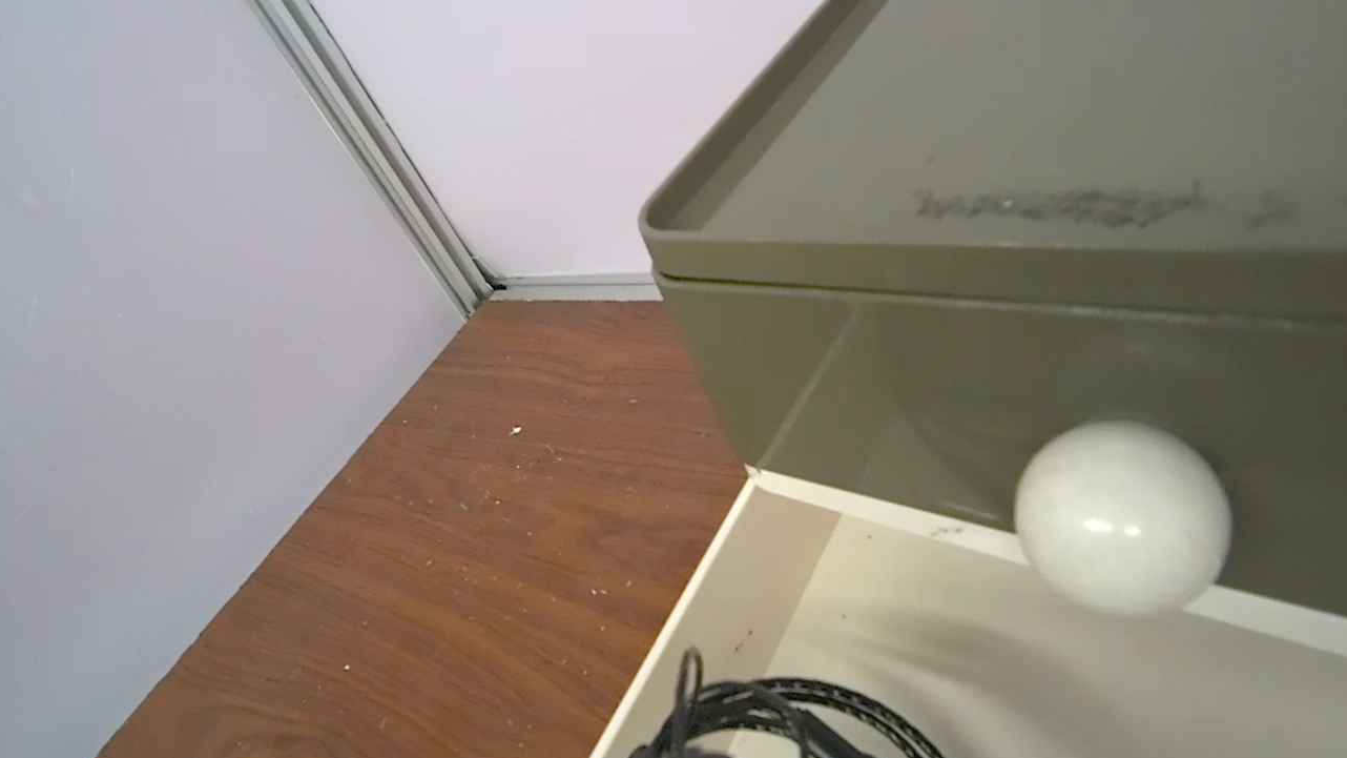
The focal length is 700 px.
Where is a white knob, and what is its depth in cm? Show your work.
Position in the image: (1120, 507)
Opposite edges: (1113, 613), (1132, 422)
Span in the image = sqrt((1132 - 1113)**2 + (613 - 422)**2) = 192 px
Physical span ~ 2.9 cm
Depth = focal length * physical span / span in the image = 700 * 2.9 / 192 = 10.6 cm
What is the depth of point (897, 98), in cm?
16.3
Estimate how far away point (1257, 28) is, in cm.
12.5
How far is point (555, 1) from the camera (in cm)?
45.2
